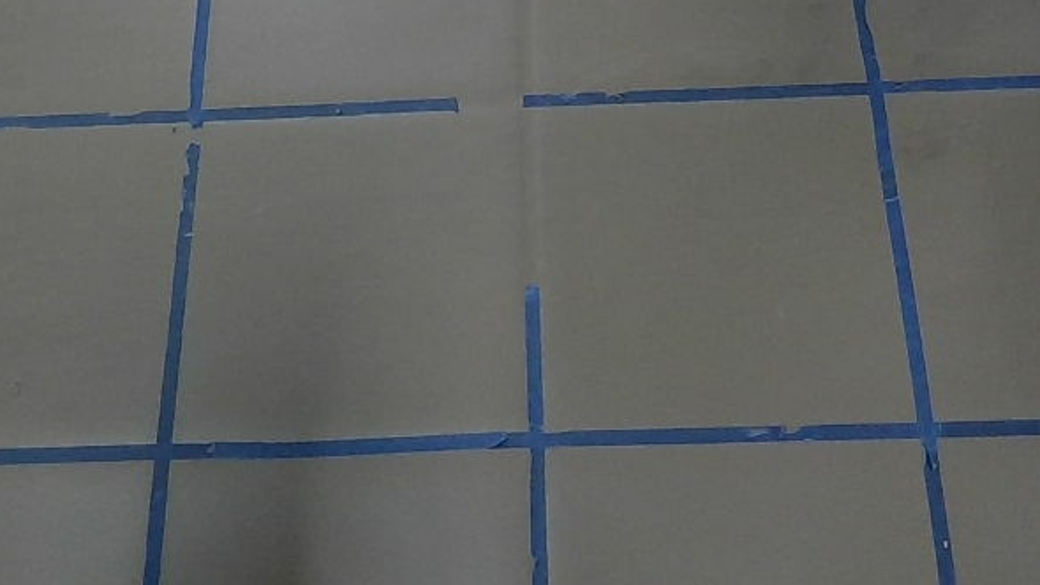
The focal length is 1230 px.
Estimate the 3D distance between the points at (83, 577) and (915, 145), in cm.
61.7
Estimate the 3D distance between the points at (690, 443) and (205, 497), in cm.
30.9
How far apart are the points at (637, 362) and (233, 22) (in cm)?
39.2
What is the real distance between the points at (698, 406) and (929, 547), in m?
0.159
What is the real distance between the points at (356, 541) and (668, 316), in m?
0.245
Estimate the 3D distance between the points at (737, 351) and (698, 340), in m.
0.026
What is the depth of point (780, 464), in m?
0.771
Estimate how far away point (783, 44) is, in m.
0.895
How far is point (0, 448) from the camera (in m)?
0.801
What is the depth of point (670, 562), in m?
0.747
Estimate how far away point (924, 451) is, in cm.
77.1
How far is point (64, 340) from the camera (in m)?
0.830
